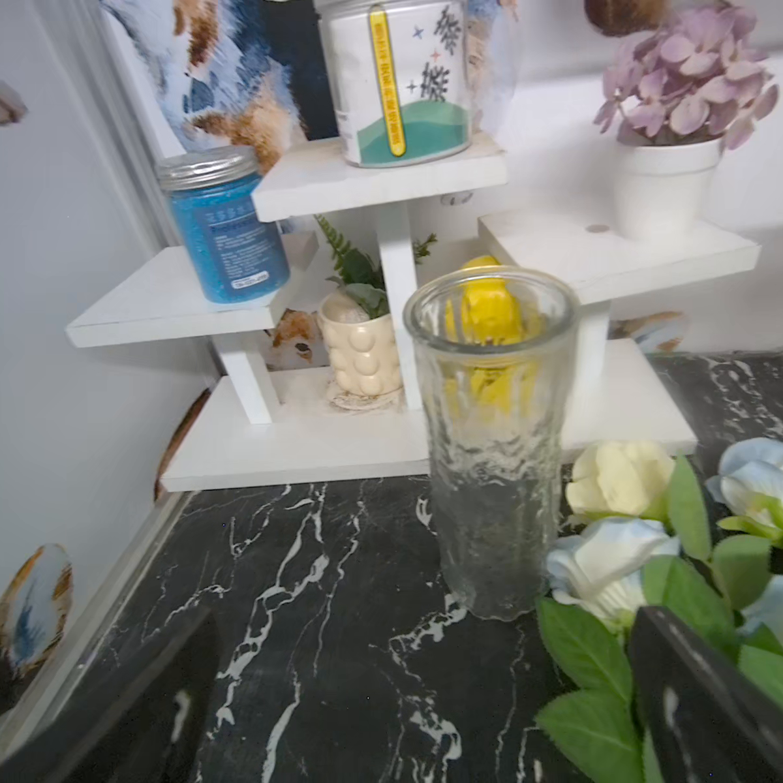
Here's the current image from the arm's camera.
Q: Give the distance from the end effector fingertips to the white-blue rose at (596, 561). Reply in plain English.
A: The separation between the fingertips and the white-blue rose at (596, 561) measures 7.3 inches.
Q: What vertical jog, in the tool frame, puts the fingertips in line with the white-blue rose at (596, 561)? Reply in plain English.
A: The up/down move of the end effector in its own frame that lines it up with the white-blue rose at (596, 561) is 4.3 inches down.
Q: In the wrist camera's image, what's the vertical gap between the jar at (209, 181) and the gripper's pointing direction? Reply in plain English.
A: For the arm to point straight at the jar at (209, 181), its up/down shift in the gripper's own frame is 2.8 inches up.
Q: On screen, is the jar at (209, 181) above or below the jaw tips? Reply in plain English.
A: In the image, the jar at (209, 181) is above the jaw tips.
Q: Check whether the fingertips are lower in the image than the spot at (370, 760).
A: No.
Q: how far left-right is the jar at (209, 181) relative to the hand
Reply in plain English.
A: Seen from the wrist camera, the jar at (209, 181) is offset from the fingertips by 5.3 inches to the left.
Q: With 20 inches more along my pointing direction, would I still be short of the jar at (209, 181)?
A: no
